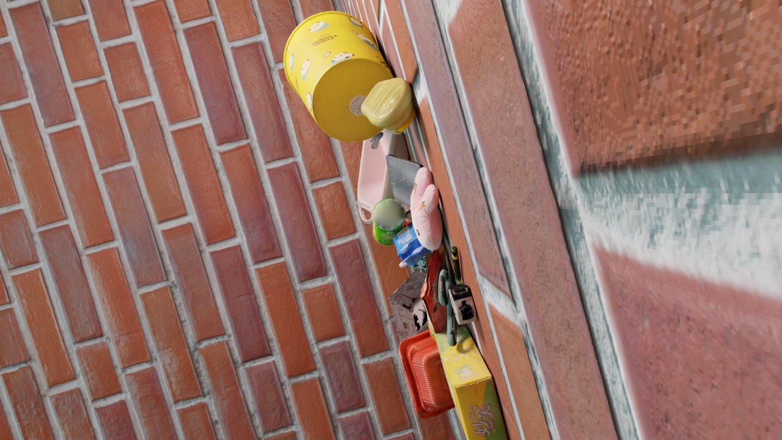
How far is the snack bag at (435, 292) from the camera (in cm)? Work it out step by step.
Opposite edges: (441, 246), (452, 345)
True size across the view ≈ 20.3 cm
Apparent size = √((452 − 441)² + (345 − 246)²) = 100 px
Focal length ≈ 560 px
Depth = focal length × true size / apparent size = 560 × 20.3 / 100 = 113.7 cm
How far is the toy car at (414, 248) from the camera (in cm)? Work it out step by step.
Opposite edges: (404, 232), (423, 258)
True size across the view ≈ 8.2 cm
Apparent size = √((423 − 404)² + (258 − 232)²) = 32 px
Depth = focal length × true size / apparent size = 560 × 8.2 / 32 = 143.5 cm
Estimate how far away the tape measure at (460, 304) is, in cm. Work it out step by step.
Opposite edges: (456, 284), (468, 323)
True size across the view ≈ 6.8 cm
Apparent size = √((468 − 456)² + (323 − 284)²) = 41 px
Depth = focal length × true size / apparent size = 560 × 6.8 / 41 = 92.9 cm
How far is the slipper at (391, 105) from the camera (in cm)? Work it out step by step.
Opposite edges: (393, 77), (393, 133)
True size across the view ≈ 9.9 cm
Apparent size = 133 − 77 = 56 px
Depth = focal length × true size / apparent size = 560 × 9.9 / 56 = 99.0 cm
